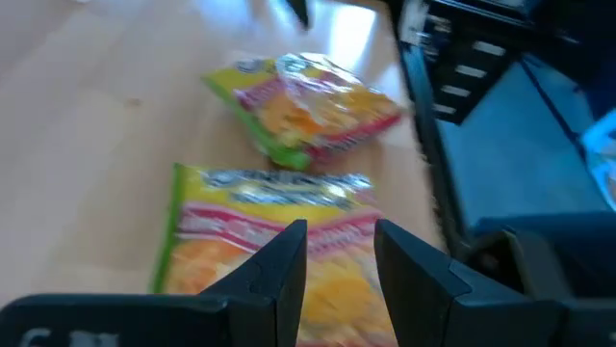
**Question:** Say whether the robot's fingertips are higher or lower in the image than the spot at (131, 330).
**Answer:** The robot's fingertips are higher in the image.

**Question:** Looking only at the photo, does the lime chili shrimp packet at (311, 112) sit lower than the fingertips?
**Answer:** No.

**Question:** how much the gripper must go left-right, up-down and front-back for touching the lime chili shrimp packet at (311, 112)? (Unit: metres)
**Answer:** To touch the lime chili shrimp packet at (311, 112), the robot must shift its gripper 0.01 meters to the left, 0.02 meters up and 0.13 meters forward.

